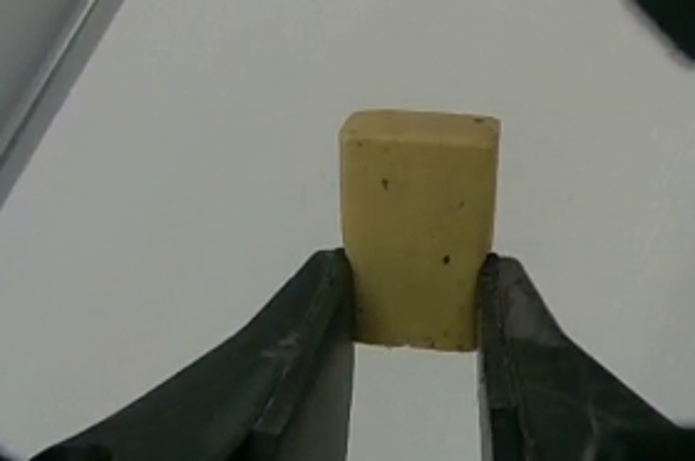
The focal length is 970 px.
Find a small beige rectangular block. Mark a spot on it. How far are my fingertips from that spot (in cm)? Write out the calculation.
Where the fingertips would meet: at (412, 279), depth ≈ 14.9 cm
Small beige rectangular block: at (415, 224), depth ≈ 13.2 cm
Forward = object depth − fingertip depth = 13.2 − 14.9 = -1.7 cm
Right of the fingertips ≈ 0.1 cm
Down from the fingertips ≈ -0.9 cm
Total distance = √(forward² + right² + down²) = √((-1.7)² + 0.1² + (-0.9)²) = 1.9 cm
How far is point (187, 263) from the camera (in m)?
0.482
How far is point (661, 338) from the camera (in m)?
0.382
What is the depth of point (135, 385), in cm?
46.7
